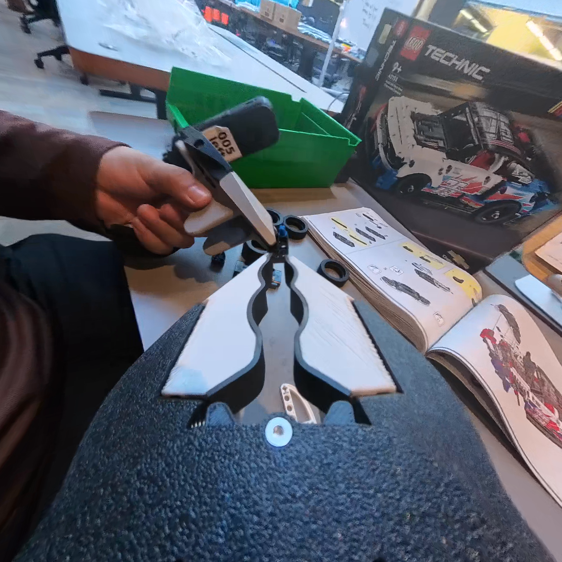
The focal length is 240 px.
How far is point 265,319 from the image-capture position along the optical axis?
0.252m

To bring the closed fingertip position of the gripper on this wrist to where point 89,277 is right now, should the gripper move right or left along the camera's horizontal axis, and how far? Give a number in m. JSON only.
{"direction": "left", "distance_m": 0.266}

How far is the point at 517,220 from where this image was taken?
0.346 metres

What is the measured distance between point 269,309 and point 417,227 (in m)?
0.381

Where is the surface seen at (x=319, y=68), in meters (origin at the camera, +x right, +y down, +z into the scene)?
(0.513, -2.825, 3.141)

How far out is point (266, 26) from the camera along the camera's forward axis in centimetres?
269.1

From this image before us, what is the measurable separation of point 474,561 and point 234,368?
0.190 ft

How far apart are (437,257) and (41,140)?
52.3cm

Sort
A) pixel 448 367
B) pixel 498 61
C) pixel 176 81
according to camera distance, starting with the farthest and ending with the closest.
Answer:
pixel 176 81
pixel 498 61
pixel 448 367

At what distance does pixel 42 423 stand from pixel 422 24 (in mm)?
733

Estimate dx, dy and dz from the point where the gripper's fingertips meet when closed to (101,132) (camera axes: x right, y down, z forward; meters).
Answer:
(-0.299, -0.234, 0.240)

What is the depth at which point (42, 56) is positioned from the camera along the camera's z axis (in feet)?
6.828

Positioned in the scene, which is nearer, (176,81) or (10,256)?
(10,256)

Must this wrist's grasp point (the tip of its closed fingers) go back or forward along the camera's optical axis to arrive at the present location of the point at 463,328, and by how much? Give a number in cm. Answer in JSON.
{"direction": "forward", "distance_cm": 13.4}

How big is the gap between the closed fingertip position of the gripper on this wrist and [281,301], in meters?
0.127

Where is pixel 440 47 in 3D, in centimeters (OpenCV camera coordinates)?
(25.8, -37.7, 38.0)

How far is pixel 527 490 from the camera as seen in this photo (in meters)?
0.214

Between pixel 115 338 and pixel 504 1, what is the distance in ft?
24.185

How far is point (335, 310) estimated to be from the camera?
3.63 inches

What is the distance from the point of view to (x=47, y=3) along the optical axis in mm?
2395

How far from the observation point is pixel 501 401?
0.774ft

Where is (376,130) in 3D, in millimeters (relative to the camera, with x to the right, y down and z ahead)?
(204, -321, 504)

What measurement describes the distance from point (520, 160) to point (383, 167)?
22.2cm

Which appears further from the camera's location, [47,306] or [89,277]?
[89,277]

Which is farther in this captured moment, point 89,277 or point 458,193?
point 458,193

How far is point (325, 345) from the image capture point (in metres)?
0.077

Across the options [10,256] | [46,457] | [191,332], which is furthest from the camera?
[10,256]
